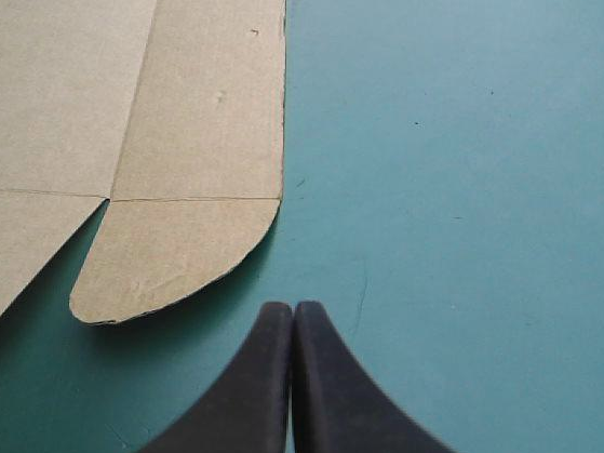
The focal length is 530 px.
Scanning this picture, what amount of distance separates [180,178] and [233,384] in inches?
9.11

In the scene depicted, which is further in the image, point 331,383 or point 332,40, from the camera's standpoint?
point 332,40

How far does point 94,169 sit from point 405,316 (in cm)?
19.1

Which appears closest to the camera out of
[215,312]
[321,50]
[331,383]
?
[331,383]

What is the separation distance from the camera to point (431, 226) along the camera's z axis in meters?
0.286

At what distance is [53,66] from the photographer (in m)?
0.359

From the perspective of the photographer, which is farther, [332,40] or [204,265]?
[332,40]

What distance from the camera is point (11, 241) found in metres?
0.276

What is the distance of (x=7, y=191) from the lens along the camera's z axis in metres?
0.296

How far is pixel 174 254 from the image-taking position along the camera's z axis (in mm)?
272

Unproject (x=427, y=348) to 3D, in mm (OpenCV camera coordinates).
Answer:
(57, 56, 250)

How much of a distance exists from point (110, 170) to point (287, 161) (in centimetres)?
10.3

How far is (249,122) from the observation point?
0.329m

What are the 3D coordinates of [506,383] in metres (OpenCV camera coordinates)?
(0.088, 0.068, 0.241)

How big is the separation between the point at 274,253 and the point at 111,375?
9.6 cm

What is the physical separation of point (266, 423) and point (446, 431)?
0.588ft

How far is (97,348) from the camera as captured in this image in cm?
25.4

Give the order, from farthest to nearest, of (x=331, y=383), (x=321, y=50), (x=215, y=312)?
(x=321, y=50), (x=215, y=312), (x=331, y=383)

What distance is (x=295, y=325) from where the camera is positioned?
10.6 cm

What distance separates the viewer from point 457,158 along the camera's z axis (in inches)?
12.22

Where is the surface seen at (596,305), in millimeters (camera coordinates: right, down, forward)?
(138, 37, 259)

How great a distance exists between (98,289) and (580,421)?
0.729 ft
